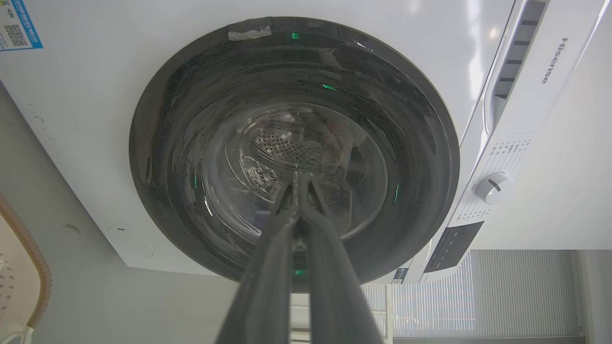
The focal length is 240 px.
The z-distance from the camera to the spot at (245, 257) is 18.0 inches.
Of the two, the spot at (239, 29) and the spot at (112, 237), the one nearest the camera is the spot at (239, 29).
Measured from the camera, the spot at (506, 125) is 13.6 inches away.
